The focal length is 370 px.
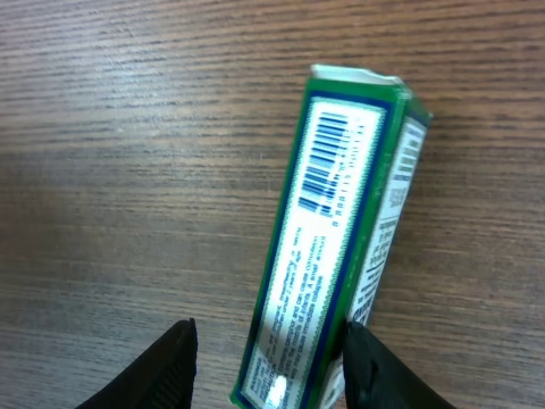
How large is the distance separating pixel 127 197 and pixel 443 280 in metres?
0.116

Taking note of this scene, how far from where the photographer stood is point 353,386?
0.083 meters

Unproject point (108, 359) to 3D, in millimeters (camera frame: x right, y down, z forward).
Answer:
(-69, 65, 154)

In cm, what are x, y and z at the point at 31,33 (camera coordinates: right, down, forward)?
(-9.5, -6.7, 14.2)

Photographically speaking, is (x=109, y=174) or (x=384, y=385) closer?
(x=384, y=385)

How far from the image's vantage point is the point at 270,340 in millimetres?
92

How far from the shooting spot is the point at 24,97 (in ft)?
0.483

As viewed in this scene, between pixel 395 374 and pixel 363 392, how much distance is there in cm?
1.4

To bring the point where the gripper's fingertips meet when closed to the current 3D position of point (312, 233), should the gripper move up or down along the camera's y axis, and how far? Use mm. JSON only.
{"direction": "up", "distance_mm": 28}

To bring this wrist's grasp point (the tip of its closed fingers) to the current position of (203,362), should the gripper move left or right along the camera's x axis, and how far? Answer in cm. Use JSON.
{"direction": "left", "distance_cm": 2.6}

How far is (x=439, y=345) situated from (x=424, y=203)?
4.7 cm

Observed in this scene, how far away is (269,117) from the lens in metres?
0.124

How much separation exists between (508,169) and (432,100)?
3.0cm

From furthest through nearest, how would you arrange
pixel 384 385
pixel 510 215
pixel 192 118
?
pixel 192 118 > pixel 510 215 > pixel 384 385

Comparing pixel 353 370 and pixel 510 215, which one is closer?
pixel 353 370

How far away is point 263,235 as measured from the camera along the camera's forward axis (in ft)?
0.426

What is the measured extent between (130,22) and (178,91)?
3.2 cm

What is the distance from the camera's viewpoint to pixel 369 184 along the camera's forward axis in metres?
0.079

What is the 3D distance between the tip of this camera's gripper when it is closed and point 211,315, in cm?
5.0

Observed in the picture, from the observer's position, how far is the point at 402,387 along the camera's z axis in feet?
0.200

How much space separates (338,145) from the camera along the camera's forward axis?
0.081 meters

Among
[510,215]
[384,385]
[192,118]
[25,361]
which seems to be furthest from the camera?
[25,361]

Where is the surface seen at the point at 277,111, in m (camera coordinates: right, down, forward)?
(0.002, -0.031, 0.123)

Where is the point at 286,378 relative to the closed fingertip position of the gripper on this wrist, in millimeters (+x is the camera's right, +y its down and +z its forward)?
(5, 9, -4)

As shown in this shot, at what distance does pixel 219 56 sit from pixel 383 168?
0.076 metres

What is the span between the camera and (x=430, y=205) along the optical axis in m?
0.115
